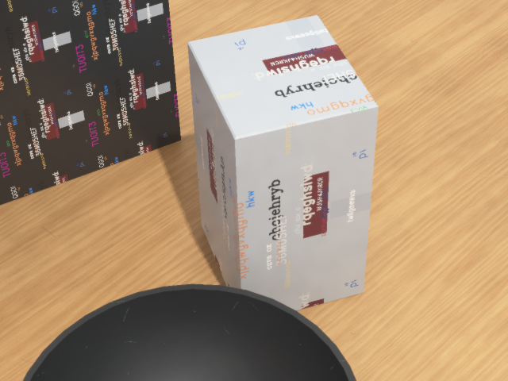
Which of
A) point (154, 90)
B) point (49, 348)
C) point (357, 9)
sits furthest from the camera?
point (357, 9)

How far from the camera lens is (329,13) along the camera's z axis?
714mm

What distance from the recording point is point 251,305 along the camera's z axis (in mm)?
462

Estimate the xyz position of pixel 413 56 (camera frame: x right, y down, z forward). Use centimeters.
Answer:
(10.3, -8.6, 67.7)

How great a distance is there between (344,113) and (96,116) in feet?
0.60

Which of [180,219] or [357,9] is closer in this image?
[180,219]

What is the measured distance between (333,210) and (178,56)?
0.24m

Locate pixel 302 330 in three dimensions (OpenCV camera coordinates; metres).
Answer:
(0.021, 0.060, 0.450)

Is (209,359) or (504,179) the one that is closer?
(209,359)

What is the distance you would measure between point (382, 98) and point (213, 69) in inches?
8.01

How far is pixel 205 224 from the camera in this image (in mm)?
556

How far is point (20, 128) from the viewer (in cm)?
55.8

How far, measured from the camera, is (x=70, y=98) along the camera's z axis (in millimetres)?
561

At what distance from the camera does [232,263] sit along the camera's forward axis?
1.656ft

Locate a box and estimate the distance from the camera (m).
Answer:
(283, 160), 0.452 m

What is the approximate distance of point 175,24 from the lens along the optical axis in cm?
70.8

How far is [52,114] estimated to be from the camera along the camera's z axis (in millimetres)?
562
